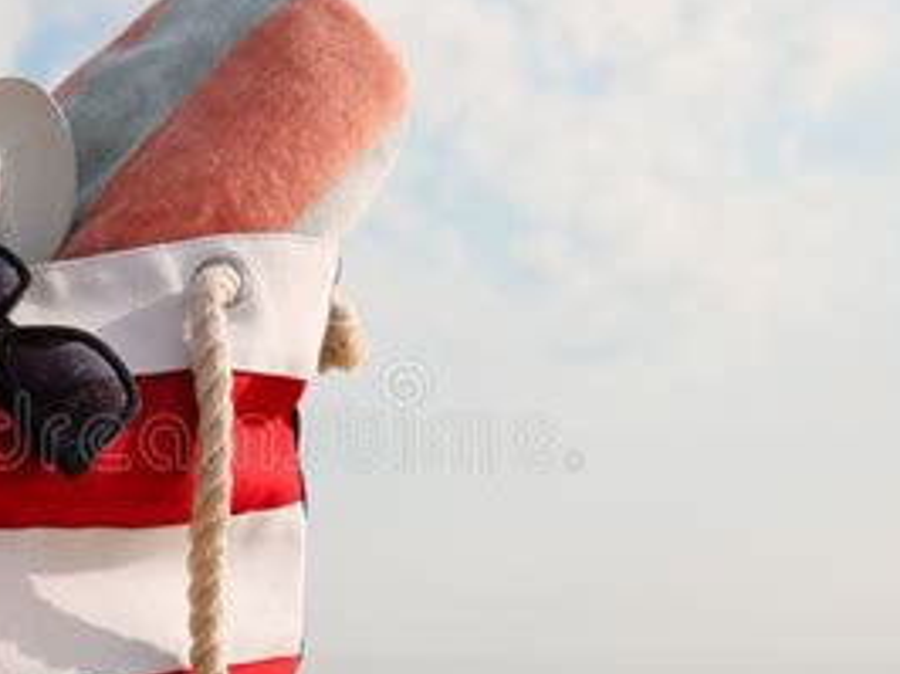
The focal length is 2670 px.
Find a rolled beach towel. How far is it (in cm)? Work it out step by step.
Location: (235, 113)
Endpoints: (82, 167), (397, 59)
Size in pixels = sqrt((397 - 82)**2 + (167 - 59)**2) = 333 px
Physical size ~ 17.7 cm
Distance = focal length * physical size / size in pixels = 2670 * 17.7 / 333 = 141.9 cm
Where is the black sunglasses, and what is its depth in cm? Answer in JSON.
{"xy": [21, 360], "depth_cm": 123.7}
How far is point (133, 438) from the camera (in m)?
1.275
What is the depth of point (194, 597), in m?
1.268
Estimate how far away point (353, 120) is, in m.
1.416
